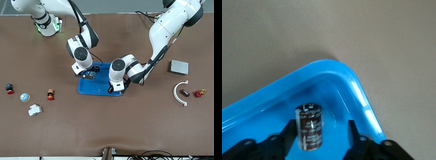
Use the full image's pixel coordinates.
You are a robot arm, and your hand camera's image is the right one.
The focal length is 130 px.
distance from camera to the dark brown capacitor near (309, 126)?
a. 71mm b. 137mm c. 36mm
b. 137mm
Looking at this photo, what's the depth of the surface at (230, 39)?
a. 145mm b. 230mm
a. 145mm
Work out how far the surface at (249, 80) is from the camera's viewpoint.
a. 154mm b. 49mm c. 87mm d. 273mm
a. 154mm
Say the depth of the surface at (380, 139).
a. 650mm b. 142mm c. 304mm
b. 142mm
